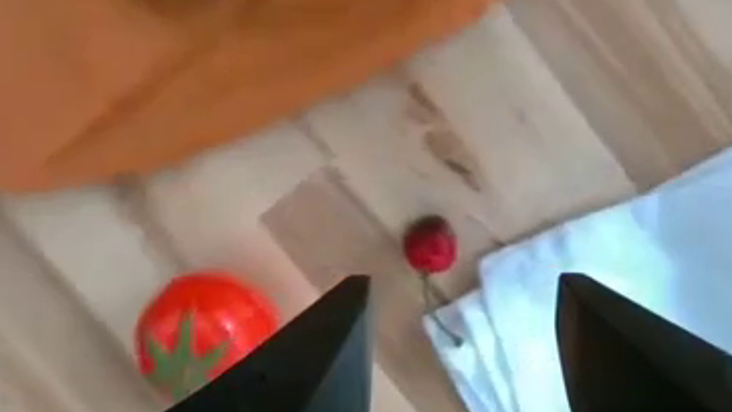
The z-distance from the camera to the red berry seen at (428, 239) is 27 cm.
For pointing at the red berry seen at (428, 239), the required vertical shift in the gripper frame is down.
